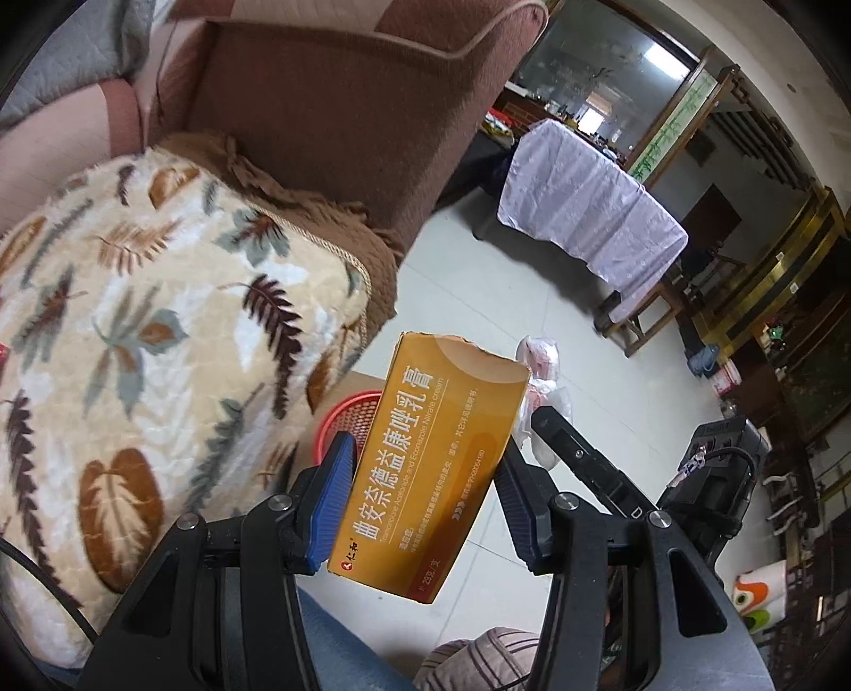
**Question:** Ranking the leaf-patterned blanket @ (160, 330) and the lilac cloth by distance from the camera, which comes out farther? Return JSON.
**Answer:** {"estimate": "lilac cloth"}

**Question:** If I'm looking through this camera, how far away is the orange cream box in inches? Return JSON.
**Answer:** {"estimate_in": 4}

